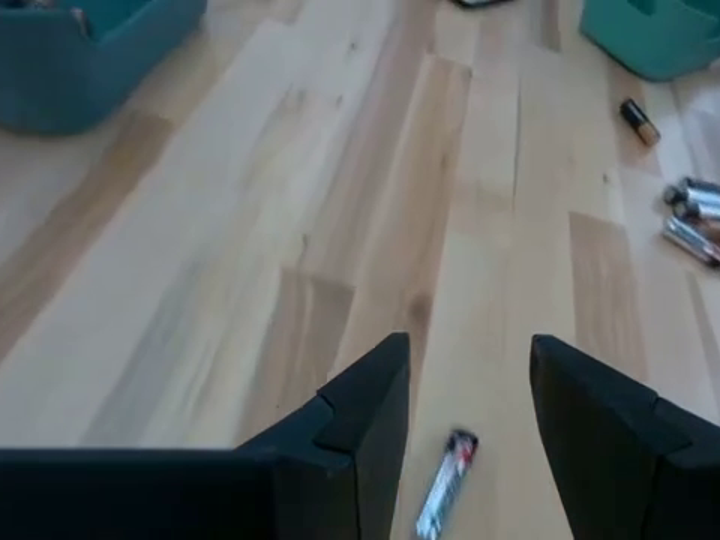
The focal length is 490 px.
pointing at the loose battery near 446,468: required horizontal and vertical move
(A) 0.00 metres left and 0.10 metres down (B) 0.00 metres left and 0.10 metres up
(A)
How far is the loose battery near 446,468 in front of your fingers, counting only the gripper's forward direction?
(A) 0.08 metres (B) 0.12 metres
(A)
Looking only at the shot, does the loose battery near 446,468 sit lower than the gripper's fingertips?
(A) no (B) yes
(B)
